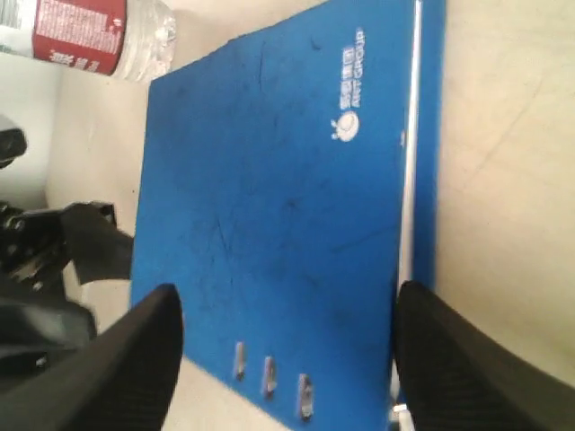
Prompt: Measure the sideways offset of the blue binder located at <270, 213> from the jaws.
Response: left: 0.4 centimeters

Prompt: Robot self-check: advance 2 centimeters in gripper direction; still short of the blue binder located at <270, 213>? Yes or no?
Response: yes

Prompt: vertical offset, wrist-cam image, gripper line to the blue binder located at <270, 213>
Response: up: 1.5 centimeters

